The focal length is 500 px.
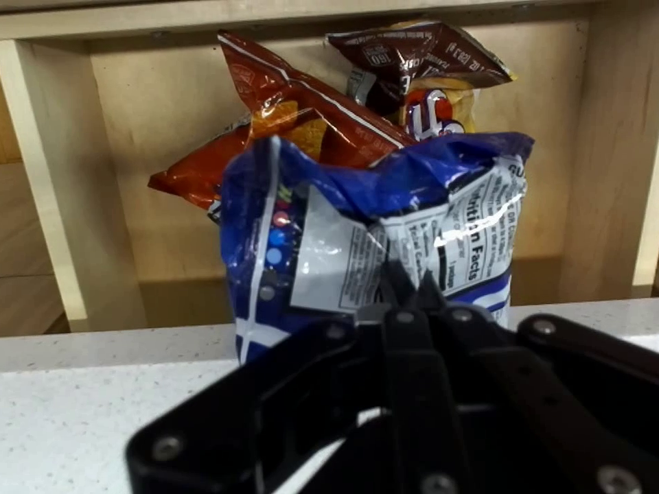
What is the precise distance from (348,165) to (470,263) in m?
0.141

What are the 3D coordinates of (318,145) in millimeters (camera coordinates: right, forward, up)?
(-6, 297, 60)

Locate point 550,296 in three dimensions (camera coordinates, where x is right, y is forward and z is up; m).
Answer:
(0.177, 0.410, -0.039)

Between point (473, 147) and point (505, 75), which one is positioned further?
point (505, 75)

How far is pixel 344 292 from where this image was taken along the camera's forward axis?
16.4cm

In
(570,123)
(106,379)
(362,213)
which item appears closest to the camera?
(362,213)

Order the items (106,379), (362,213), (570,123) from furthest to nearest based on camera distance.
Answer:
(570,123) > (106,379) > (362,213)

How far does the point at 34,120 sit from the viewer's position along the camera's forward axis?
0.282 meters

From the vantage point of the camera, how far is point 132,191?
0.384m

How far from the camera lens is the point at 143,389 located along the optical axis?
25.3 centimetres

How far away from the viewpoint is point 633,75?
301 mm

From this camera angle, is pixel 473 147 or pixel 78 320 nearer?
pixel 473 147

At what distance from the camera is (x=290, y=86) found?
11.38 inches

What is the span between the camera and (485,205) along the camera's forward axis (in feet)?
0.539

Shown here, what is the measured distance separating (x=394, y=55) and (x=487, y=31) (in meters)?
0.086

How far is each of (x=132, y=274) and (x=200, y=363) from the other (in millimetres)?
182

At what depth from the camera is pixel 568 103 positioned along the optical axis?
0.362 meters

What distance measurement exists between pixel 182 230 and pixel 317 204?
0.270 meters

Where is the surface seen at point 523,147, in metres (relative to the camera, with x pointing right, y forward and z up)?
(0.065, 0.172, 0.034)

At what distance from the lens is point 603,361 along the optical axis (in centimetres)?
11.0

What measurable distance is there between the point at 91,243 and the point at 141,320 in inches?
3.54

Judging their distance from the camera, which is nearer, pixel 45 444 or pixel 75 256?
pixel 45 444

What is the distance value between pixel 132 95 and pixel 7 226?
0.328 metres
